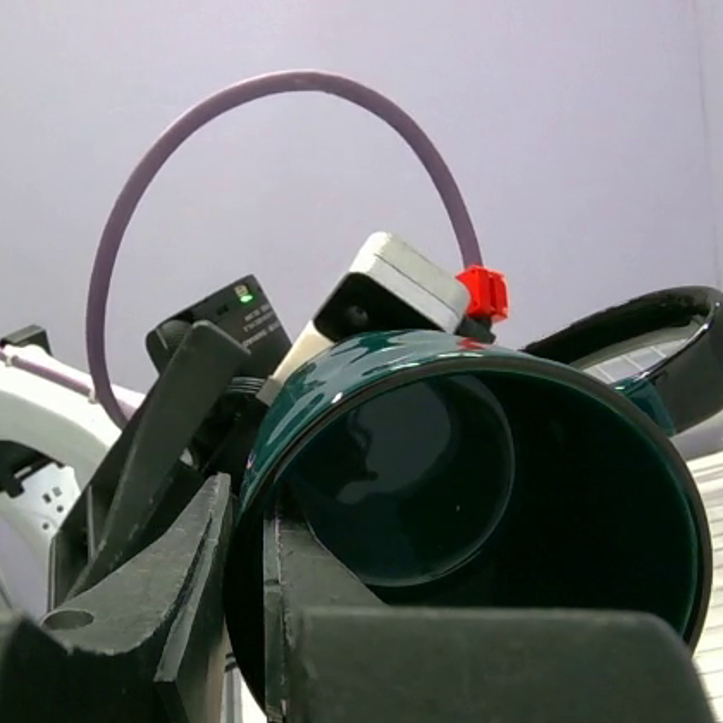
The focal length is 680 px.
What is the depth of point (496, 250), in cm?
81.0
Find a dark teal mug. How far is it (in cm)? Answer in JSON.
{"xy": [469, 472], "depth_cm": 19.7}
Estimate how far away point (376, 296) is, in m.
0.227
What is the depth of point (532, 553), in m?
0.184
